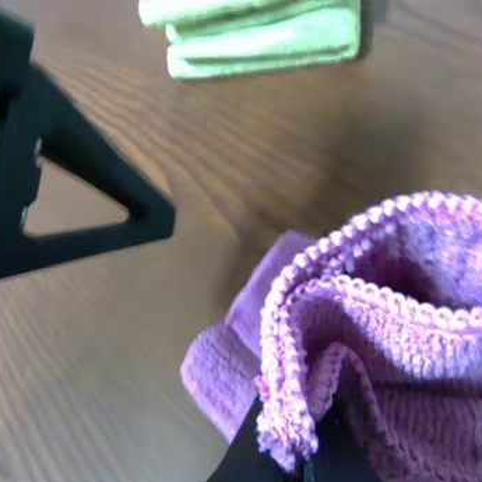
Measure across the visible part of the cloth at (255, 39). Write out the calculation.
Actual span ≈ 14.8 cm
Endpoints: (169, 39), (359, 39)
Span in pixels = 359 - 169 = 190 px
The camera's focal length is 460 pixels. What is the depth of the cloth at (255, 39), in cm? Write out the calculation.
Distance = focal length · actual span / span in pixels = 460 · 14.8 / 190 = 35.8 cm
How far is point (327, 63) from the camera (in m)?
0.339
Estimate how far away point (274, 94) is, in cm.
33.9
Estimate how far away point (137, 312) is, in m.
0.276
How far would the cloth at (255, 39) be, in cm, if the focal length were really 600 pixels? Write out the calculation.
Distance = focal length · actual span / span in pixels = 600 · 14.8 / 190 = 46.7 cm
